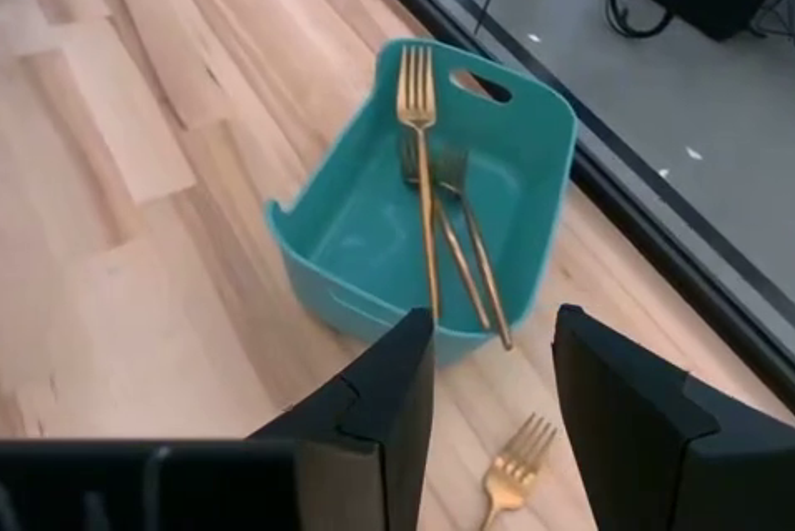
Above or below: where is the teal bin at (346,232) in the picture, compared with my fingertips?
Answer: Above.
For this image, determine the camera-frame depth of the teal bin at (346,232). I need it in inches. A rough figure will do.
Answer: 14
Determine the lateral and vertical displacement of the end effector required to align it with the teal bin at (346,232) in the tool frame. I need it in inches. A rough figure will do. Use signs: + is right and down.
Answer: (-3, 3)
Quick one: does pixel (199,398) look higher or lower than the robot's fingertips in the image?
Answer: Lower.
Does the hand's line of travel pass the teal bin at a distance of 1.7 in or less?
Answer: Nope.
